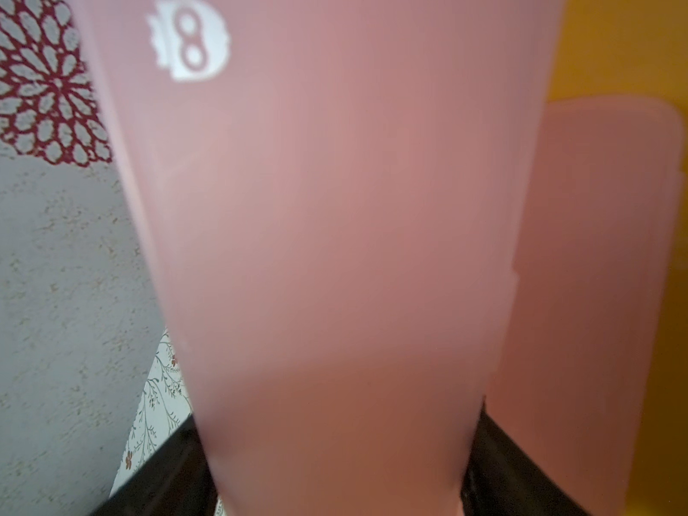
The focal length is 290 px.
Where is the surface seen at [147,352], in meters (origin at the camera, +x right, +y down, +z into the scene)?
(-0.292, 0.130, 0.422)

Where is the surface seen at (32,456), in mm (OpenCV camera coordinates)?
(-375, 223, 341)

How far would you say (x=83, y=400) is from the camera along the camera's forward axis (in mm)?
372

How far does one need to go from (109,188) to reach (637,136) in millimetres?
495

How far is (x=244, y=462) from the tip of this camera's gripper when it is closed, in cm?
3.4

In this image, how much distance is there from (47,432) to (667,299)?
57.2cm

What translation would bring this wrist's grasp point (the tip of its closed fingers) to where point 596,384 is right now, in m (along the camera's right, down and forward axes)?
(0.101, -0.003, 0.020)

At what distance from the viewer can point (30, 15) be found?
297 millimetres

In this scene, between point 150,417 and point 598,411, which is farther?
point 150,417

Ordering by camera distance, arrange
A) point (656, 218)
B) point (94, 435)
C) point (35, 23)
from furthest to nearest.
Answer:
1. point (94, 435)
2. point (35, 23)
3. point (656, 218)

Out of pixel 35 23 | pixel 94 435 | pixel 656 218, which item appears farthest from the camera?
pixel 94 435

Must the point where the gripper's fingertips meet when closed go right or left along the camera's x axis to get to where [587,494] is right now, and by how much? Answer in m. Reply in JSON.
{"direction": "right", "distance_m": 0.093}

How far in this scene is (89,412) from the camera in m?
0.378

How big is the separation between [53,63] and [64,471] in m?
0.464

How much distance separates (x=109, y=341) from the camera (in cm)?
38.5

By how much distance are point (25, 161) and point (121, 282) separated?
16.0 cm

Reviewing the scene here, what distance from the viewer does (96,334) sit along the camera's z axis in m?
0.374

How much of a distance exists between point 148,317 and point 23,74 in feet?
0.971

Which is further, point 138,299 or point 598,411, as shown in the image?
point 138,299

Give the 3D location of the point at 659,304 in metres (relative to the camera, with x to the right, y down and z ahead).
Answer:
(0.117, 0.016, 0.109)

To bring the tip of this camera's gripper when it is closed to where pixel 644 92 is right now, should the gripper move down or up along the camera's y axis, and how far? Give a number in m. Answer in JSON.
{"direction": "up", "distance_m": 0.112}

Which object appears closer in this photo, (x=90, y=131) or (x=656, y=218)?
(x=656, y=218)

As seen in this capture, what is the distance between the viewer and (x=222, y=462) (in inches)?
2.66

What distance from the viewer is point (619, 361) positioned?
0.113 meters

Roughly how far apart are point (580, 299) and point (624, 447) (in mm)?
51

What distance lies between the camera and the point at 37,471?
34.6 cm

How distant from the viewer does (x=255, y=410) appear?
0.066m
